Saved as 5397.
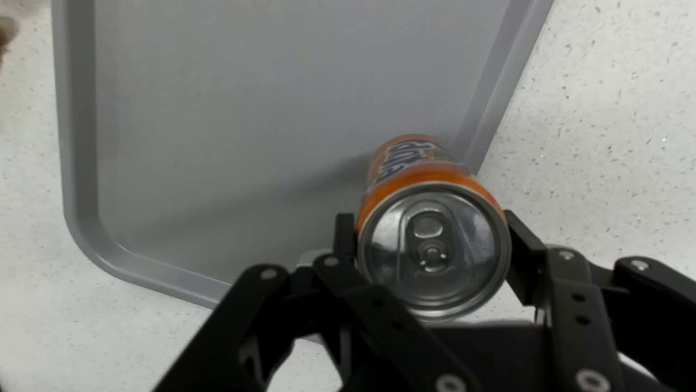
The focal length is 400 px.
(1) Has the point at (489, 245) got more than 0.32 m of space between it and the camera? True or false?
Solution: False.
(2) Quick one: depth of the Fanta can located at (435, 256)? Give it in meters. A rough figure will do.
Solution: 0.15 m.
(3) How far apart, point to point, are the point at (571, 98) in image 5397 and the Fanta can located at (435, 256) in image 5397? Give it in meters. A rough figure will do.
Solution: 0.17 m.
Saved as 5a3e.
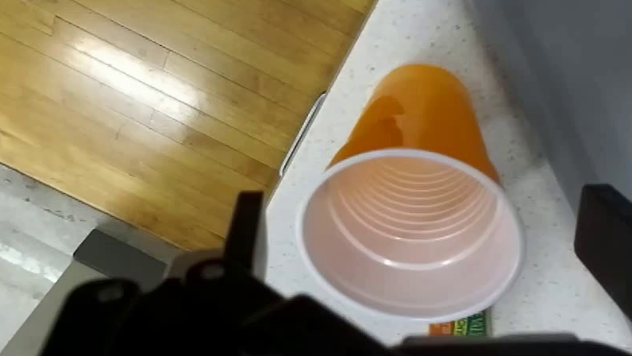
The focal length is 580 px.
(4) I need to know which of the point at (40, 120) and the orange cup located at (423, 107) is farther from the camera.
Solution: The point at (40, 120).
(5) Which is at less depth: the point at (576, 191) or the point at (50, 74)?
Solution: The point at (576, 191).
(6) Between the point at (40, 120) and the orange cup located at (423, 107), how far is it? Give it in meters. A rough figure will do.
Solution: 1.48 m.
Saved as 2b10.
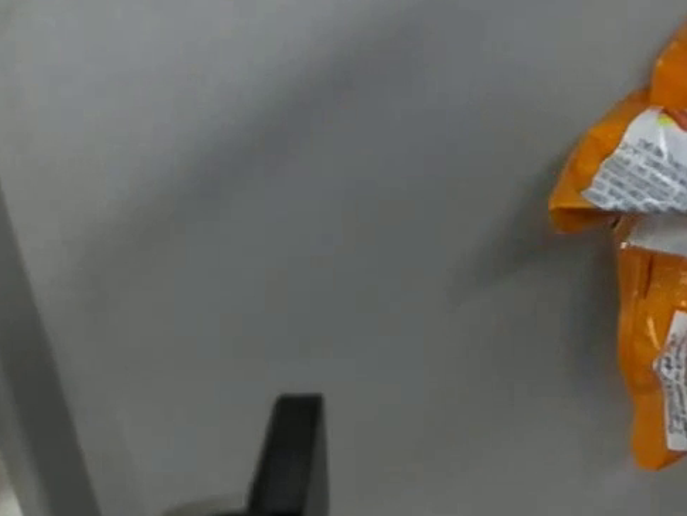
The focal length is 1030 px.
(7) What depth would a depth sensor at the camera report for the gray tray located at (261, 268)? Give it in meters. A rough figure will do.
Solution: 0.32 m.
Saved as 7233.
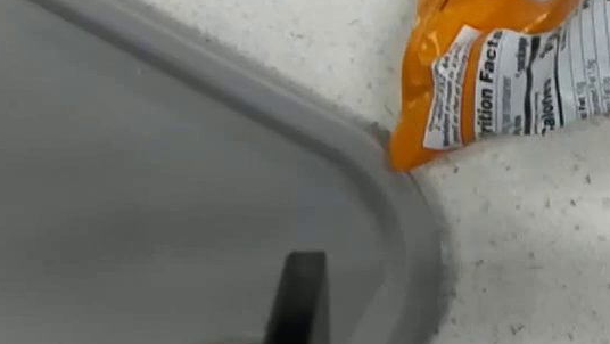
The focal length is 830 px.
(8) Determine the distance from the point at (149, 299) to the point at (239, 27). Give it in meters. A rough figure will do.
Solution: 0.11 m.
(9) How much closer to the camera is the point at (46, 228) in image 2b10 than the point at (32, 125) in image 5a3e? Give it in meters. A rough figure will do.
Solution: 1.20 m.
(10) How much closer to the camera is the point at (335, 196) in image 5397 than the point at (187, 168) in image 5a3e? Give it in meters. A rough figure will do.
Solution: 1.21 m.
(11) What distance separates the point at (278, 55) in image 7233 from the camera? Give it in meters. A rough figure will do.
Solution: 0.29 m.
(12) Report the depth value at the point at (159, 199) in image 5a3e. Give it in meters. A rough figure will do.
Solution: 1.60 m.
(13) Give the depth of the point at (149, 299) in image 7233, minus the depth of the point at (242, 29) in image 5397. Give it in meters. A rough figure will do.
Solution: 0.06 m.
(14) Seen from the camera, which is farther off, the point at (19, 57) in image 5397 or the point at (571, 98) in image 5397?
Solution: The point at (19, 57) in image 5397.
